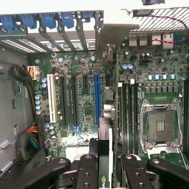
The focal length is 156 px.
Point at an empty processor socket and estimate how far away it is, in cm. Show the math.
Location: (160, 126)
Opposite edges: (161, 111), (161, 141)
Size in pixels = 141 - 111 = 30 px
True size ≈ 5.7 cm
Distance from the camera = focal length · true size / size in pixels = 156 · 5.7 / 30 = 29.6 cm
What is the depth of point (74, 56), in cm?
27.7
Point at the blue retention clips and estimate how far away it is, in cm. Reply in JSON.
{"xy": [30, 21], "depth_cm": 15.6}
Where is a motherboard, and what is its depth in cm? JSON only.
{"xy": [160, 91], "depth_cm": 27.7}
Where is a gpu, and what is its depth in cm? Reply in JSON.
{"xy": [106, 154], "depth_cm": 12.2}
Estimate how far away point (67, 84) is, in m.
0.281
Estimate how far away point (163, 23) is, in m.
0.207
